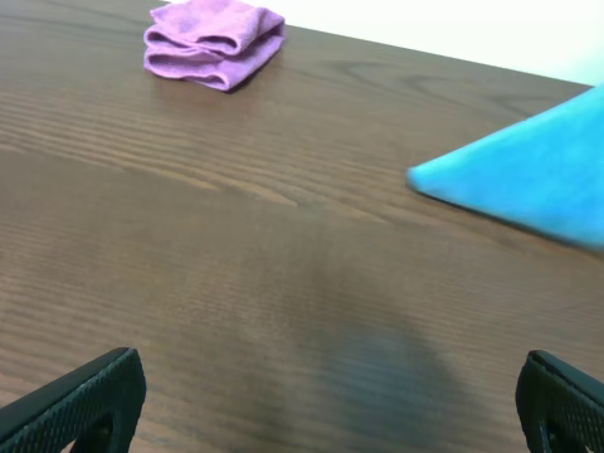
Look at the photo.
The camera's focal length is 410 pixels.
> Give me the range from the camera to the spot at pixel (81,252).
approx. 27.5 cm
> Say the depth of the spot at pixel (355,223).
approx. 31.6 cm
> Camera-wise, the spot at pixel (576,375) or the spot at pixel (380,45), which is closer?
the spot at pixel (576,375)
> How far is the spot at pixel (96,93) from where the picture was taken?
approx. 40.2 cm
> How far does the camera sit from the spot at pixel (318,293)?
approx. 26.9 cm
> Is the spot at pixel (224,229) less than 70 cm away from where the picture was taken? (Y/N)
Y
